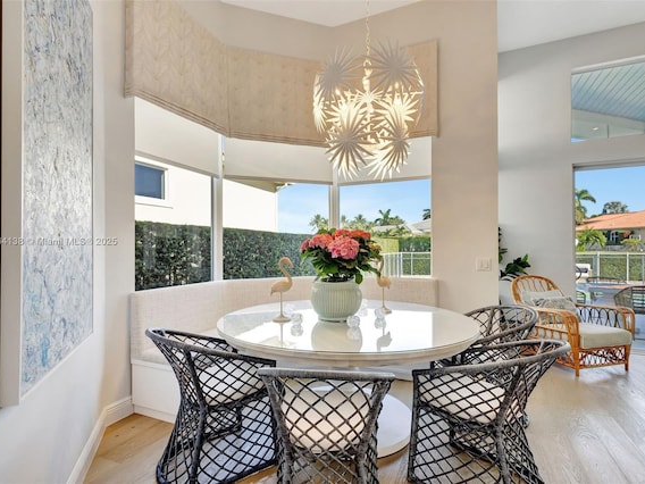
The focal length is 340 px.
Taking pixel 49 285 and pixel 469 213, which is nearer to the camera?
pixel 49 285

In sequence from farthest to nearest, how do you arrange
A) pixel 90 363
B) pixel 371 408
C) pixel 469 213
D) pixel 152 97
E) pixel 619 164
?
pixel 619 164 → pixel 469 213 → pixel 152 97 → pixel 90 363 → pixel 371 408

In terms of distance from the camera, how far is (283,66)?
11.4 ft

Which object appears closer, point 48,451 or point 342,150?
point 48,451

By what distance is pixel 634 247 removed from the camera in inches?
152

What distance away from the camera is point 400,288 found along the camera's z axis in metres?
3.14

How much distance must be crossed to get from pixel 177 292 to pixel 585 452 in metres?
2.91

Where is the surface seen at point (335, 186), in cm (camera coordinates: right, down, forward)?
(15, -62, 374)

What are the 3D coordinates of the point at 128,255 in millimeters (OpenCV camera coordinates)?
(-1382, 93, 2458)

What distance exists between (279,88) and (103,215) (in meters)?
2.09

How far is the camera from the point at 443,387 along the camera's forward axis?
65.3 inches

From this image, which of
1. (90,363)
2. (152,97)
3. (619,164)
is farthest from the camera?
(619,164)

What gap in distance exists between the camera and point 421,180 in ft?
10.9

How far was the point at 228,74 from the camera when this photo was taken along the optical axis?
329 cm

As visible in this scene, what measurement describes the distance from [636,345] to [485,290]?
2.49 meters

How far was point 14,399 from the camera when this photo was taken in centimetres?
109

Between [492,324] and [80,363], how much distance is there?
2473mm

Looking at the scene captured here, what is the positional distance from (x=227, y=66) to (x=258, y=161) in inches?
36.6

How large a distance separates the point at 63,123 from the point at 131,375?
1.75 m

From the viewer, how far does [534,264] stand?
4350 mm

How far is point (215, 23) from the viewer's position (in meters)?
3.23

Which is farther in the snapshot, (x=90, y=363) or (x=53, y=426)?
(x=90, y=363)

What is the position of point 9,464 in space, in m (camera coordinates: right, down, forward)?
(-1.01, 0.72, 1.13)
